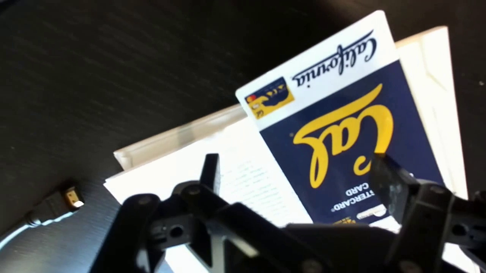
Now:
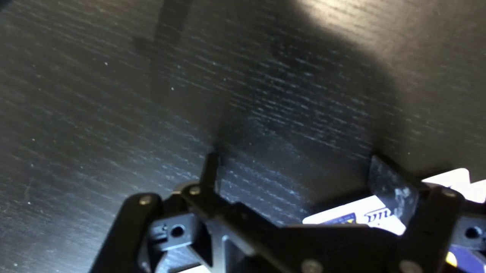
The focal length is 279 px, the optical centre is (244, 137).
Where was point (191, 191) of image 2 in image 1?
on the gripper
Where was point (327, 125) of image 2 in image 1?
out of view
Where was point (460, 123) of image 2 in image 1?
out of view
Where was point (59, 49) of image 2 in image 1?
out of view
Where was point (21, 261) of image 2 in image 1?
out of view
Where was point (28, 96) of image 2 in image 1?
out of view
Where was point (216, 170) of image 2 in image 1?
on the gripper
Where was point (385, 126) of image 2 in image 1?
out of view
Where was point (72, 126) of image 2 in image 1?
out of view
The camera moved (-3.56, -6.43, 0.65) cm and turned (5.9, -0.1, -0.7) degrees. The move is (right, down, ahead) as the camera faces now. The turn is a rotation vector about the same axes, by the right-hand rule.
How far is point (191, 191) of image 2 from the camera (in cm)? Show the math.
Match in image 1: it moves with the camera, so can't triangulate
Depth ~ 11.4 cm
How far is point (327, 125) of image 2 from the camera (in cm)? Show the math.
Match in image 1: out of view, so can't triangulate
Depth ~ 15.3 cm
